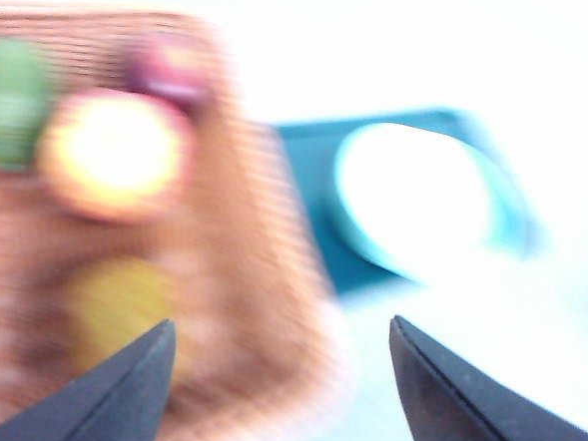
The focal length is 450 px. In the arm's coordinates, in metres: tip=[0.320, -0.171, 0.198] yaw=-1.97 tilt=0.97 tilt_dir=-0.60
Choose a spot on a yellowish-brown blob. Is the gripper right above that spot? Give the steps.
Yellowish-brown blob: at (118, 301)
Going straight down, the gripper lands at: (214, 419)
Offset right in the image ≈ -0.054 m
Offset up in the image ≈ 0.048 m
Image right, in the arm's axes = (cos(yaw), sin(yaw)) = (cos(-1.97), sin(-1.97)) = (-0.389, -0.921)
Image up, in the arm's axes = (-sin(yaw), cos(yaw)) = (0.921, -0.389)
Move = offset right * image right + offset up * image up = -0.054 * (-0.389, -0.921) + 0.048 * (0.921, -0.389) = (0.065, 0.031) m
Goal = tip + move = (0.320, -0.171) + (0.065, 0.031) = (0.385, -0.140) m
Length of the move = sqrt(0.065^2 + 0.031^2) = 0.072 m
Lined up (within 0.02 m)? 0.072 >= 0.02, so no
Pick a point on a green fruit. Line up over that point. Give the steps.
Green fruit: at (2, 102)
Going straight down, the gripper lands at: (214, 419)
Offset right in the image ≈ -0.134 m
Offset up in the image ≈ 0.150 m
Image right, in the arm's axes = (cos(yaw), sin(yaw)) = (cos(-1.97), sin(-1.97)) = (-0.389, -0.921)
Image up, in the arm's axes = (-sin(yaw), cos(yaw)) = (0.921, -0.389)
Move = offset right * image right + offset up * image up = -0.134 * (-0.389, -0.921) + 0.150 * (0.921, -0.389) = (0.190, 0.065) m
Goal = tip + move = (0.320, -0.171) + (0.190, 0.065) = (0.510, -0.106) m
Length of the move = sqrt(0.190^2 + 0.065^2) = 0.201 m
Lined up to begin with (within 0.02 m)? 0.201 >= 0.02, so no
